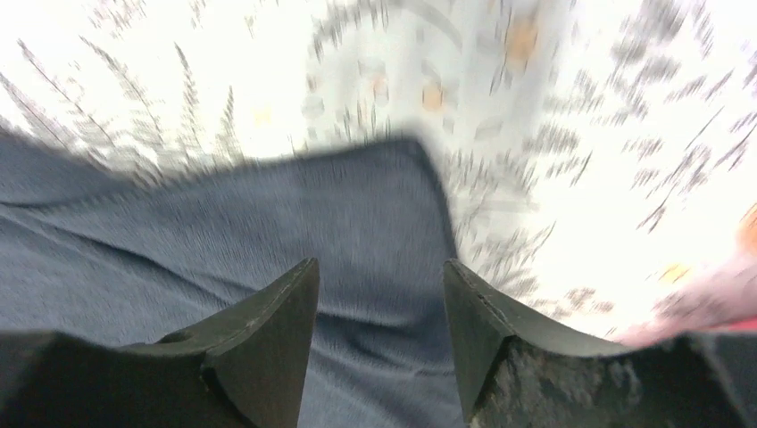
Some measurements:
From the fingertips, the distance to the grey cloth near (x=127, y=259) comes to 15.1 cm.
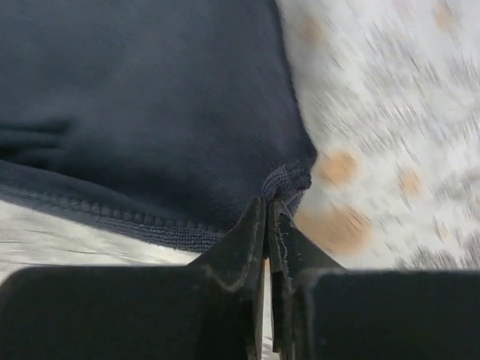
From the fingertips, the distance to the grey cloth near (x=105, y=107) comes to 11.8 cm.
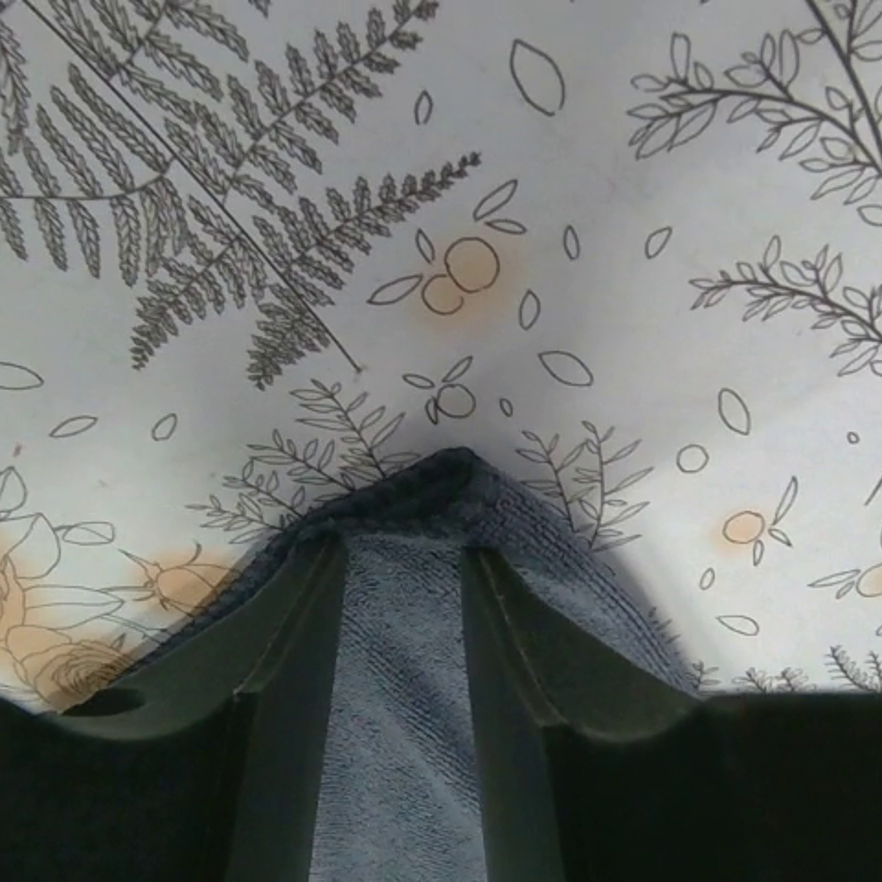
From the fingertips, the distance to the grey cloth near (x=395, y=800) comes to 8.5 cm.
